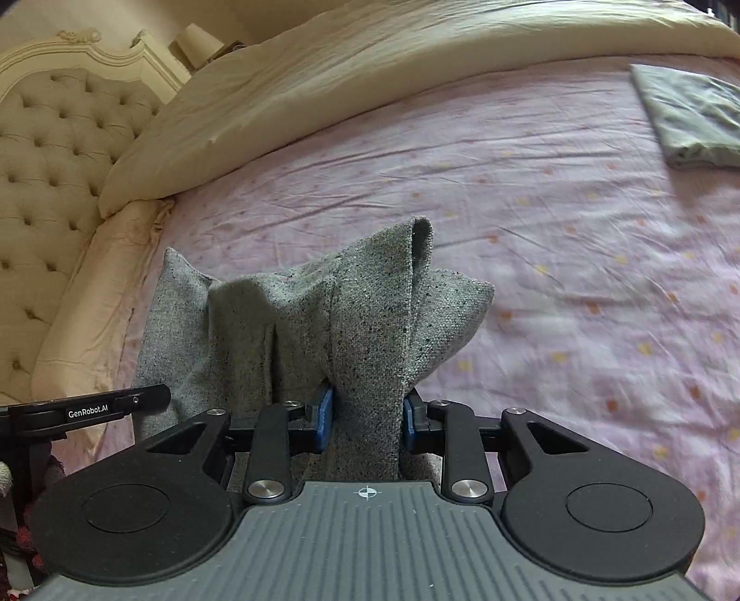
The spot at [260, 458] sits 6.8 centimetres from the camera.
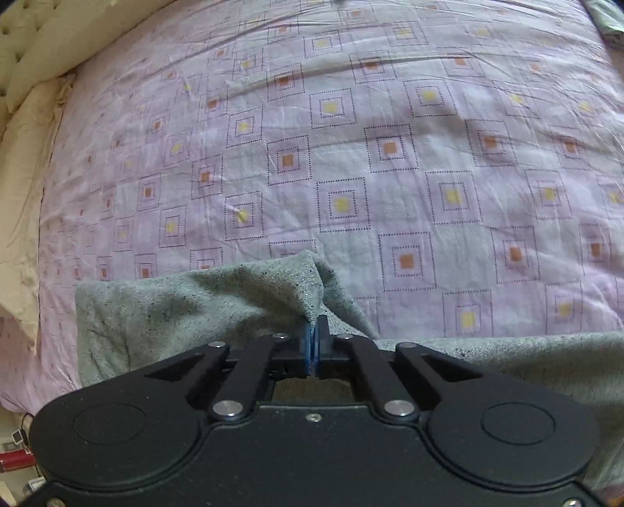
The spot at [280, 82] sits 23.9 centimetres from the camera.
